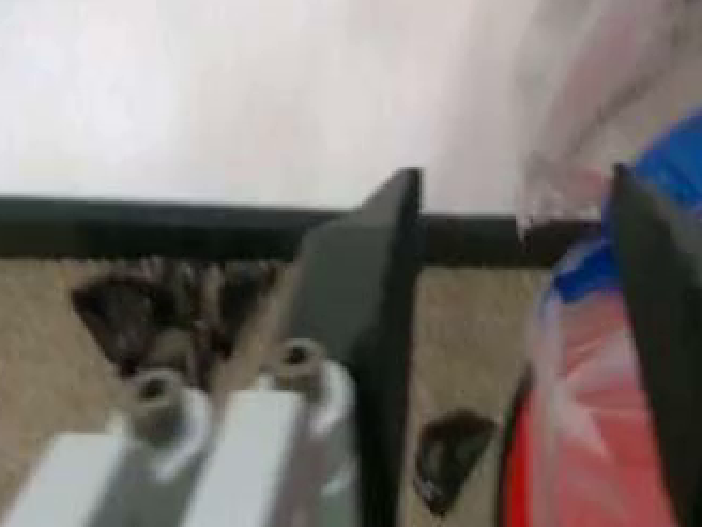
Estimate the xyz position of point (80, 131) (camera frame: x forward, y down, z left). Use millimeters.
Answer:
(409, -55, 147)

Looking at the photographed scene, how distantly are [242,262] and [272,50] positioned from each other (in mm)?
183

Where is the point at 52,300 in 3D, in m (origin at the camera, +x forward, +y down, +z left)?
(0.501, 0.018, 0.195)

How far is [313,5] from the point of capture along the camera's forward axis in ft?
1.145

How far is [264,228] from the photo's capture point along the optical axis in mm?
495

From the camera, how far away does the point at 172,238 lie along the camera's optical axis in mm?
496

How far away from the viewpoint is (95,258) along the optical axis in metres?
0.509

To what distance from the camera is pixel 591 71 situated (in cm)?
24.5

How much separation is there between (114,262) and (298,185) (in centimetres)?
14.3

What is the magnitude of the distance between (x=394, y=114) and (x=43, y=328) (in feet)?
0.849

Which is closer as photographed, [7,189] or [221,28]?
[221,28]

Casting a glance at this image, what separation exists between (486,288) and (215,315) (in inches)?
8.32

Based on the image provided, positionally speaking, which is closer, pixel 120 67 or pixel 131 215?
pixel 120 67

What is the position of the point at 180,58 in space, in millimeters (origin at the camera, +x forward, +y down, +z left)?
(372, -79, 85)

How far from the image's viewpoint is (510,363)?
1.782 feet

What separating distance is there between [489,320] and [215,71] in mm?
275

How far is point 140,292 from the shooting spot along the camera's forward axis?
0.509m

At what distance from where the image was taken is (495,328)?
1.809 feet

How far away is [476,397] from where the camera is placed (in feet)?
1.743

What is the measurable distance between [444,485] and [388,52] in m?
0.246
